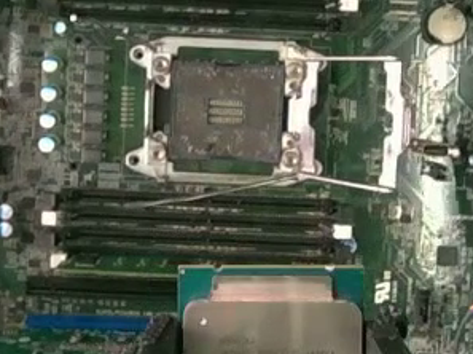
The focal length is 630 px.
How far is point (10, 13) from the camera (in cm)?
33.3
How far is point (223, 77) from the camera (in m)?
0.331
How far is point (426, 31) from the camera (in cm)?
33.3
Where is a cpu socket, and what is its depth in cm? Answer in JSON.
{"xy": [226, 101], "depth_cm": 33.2}
